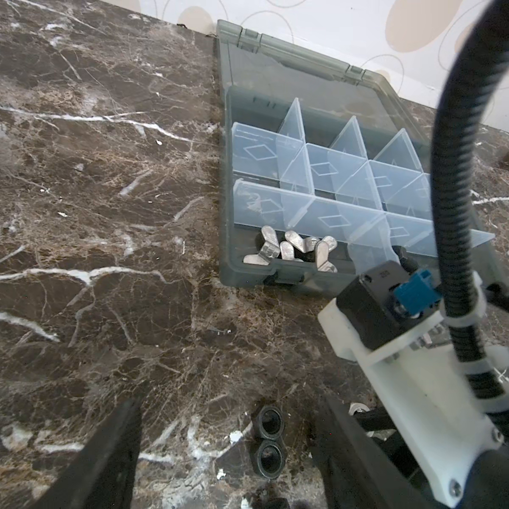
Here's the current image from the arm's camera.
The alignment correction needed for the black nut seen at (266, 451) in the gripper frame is 2.7 centimetres right and 12.0 centimetres down.
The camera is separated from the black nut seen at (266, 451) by 20.2 centimetres.
